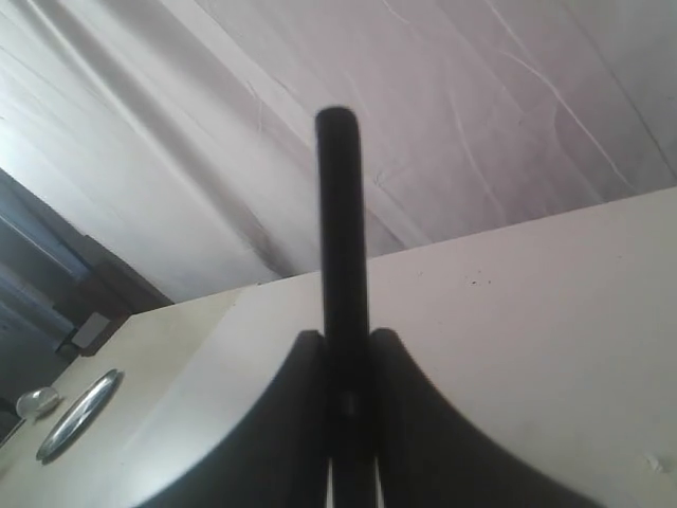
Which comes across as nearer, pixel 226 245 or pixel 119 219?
pixel 226 245

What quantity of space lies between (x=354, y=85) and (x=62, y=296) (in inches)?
94.11

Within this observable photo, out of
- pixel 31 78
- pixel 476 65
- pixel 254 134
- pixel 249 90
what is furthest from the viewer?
pixel 31 78

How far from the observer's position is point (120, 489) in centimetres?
82.1

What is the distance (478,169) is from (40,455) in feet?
4.451

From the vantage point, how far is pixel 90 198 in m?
1.627

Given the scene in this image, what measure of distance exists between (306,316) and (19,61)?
0.918m

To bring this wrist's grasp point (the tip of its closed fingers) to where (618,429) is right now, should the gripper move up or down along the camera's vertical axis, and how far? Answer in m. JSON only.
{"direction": "down", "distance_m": 0.084}

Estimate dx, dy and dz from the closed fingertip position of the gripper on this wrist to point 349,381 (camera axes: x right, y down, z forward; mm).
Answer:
(1, -4, -18)

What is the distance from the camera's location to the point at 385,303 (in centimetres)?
64.1

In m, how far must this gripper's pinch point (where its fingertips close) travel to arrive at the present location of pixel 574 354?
0.312

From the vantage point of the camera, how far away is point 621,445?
305 millimetres

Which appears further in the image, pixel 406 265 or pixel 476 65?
pixel 406 265

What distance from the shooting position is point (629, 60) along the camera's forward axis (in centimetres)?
47.4

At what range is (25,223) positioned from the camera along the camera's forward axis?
2317 millimetres

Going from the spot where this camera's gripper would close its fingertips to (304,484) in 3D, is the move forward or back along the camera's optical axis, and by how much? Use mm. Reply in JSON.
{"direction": "back", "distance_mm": 48}

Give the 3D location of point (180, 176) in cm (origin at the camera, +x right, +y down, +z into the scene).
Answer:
(-34.9, -12.2, 115.2)

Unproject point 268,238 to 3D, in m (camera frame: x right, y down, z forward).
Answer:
(-0.155, 0.016, 1.143)

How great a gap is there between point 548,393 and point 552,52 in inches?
12.71

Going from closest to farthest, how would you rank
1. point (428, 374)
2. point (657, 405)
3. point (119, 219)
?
point (657, 405) → point (428, 374) → point (119, 219)

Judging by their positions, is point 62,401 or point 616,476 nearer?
point 616,476

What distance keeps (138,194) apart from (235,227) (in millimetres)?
355

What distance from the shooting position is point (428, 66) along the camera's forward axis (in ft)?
1.944

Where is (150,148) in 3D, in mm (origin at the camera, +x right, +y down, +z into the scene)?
(-405, -179, 1130)

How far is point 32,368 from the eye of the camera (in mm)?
2437

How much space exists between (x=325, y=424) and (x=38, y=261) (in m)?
2.846

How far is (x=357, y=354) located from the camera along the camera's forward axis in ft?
0.335
